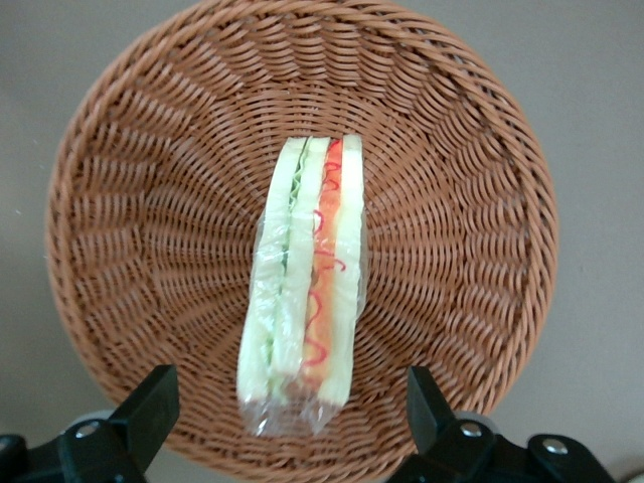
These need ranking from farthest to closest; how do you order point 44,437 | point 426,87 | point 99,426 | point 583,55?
1. point 44,437
2. point 583,55
3. point 426,87
4. point 99,426

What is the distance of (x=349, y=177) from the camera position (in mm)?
200

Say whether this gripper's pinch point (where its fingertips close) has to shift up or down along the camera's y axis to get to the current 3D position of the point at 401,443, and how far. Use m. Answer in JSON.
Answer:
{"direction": "down", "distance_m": 0.072}

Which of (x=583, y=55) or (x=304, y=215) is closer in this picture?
(x=304, y=215)

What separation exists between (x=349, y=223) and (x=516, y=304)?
0.12 meters

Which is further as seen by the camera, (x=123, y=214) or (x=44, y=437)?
(x=44, y=437)

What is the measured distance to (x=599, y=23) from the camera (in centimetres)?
24.4

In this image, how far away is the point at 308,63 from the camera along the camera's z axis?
0.767ft

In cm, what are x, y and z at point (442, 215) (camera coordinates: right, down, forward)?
(7.7, -2.0, 25.5)

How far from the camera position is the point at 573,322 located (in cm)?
28.1

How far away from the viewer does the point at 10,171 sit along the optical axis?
0.28 m

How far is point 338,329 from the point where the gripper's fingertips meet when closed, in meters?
0.03

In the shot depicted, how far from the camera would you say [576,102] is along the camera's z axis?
25.2 centimetres

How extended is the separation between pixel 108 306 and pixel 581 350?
332mm

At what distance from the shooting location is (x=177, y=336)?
10.97 inches

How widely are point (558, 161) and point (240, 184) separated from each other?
21.3cm

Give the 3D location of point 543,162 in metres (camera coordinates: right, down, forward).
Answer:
(0.116, -0.045, 0.206)

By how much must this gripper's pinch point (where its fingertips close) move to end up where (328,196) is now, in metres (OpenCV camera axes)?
(0.014, -0.077, 0.027)

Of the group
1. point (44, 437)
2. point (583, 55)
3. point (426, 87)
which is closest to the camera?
point (426, 87)

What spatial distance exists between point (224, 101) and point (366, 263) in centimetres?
13.9

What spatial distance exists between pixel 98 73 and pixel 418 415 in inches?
11.17

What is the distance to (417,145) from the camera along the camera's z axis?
9.89 inches

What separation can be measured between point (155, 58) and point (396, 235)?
6.86 inches

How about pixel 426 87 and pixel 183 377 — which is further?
pixel 183 377

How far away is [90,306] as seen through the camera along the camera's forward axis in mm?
243

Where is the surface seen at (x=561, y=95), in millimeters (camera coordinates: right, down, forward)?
(154, -99, 252)

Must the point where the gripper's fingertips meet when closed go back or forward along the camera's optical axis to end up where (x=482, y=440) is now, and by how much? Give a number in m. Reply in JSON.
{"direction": "back", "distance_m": 0.064}
